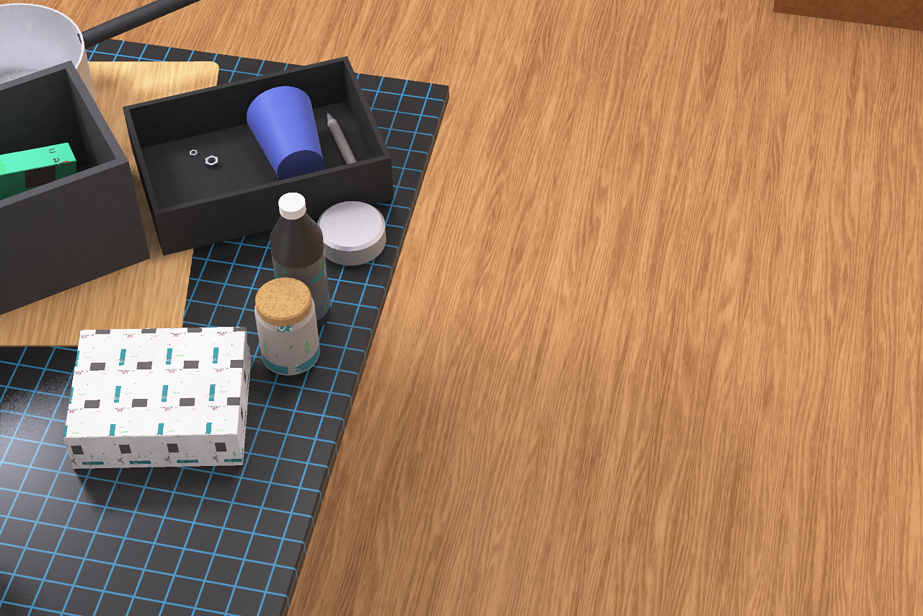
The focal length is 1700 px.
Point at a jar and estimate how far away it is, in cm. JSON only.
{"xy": [287, 326], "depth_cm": 193.1}
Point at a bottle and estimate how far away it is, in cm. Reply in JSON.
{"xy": [301, 252], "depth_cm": 193.7}
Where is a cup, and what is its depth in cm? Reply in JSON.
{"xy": [286, 131], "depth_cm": 214.4}
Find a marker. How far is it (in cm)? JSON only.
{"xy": [340, 140], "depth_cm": 222.5}
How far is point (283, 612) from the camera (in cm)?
180.5
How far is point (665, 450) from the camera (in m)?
2.83
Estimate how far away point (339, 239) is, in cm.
209.1
